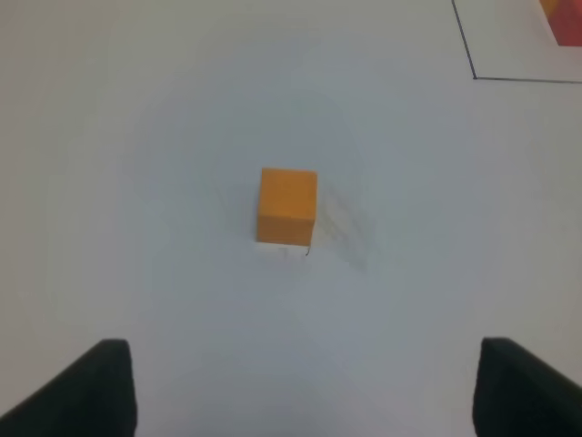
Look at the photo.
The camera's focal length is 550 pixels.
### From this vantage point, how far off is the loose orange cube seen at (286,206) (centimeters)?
35.9cm.

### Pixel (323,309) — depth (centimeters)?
37.5cm.

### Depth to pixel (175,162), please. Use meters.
0.434m.

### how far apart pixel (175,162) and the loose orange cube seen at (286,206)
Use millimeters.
121mm.

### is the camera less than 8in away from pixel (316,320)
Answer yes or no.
No.

